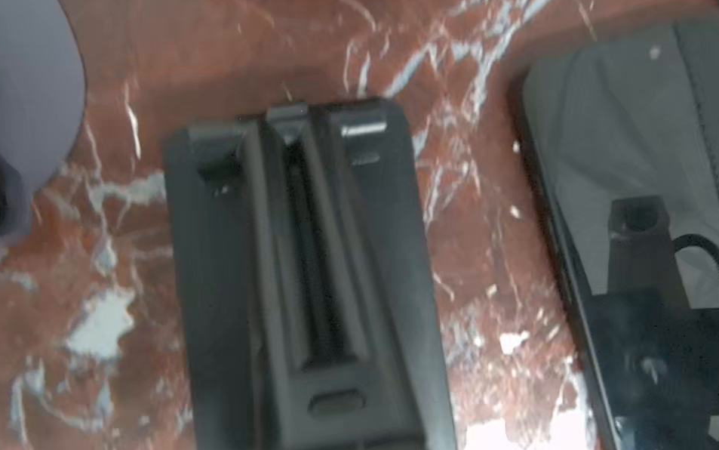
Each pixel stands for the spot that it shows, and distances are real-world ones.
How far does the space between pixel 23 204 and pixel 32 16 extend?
62 mm

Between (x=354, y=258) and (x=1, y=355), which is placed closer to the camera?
(x=354, y=258)

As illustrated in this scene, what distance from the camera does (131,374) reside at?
140 millimetres

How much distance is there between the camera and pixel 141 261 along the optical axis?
0.462ft

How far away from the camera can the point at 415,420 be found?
8.0 cm

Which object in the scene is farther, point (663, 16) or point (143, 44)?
point (663, 16)

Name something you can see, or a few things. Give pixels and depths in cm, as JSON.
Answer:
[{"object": "black phone", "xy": [683, 263], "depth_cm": 16.0}]

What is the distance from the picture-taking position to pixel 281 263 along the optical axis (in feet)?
0.320

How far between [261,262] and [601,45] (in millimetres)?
123

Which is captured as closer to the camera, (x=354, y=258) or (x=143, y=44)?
(x=354, y=258)

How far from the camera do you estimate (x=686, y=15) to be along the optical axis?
17.2cm

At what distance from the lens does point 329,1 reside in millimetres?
152

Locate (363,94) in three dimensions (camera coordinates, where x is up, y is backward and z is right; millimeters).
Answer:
(37, -153, 0)

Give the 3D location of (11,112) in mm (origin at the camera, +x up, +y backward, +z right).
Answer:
(30, -134, -99)

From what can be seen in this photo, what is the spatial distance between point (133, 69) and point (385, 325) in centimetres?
10.5

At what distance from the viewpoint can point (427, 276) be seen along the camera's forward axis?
14.9 cm

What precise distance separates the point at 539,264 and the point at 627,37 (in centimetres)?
6.9

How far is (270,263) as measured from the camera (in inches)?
3.85
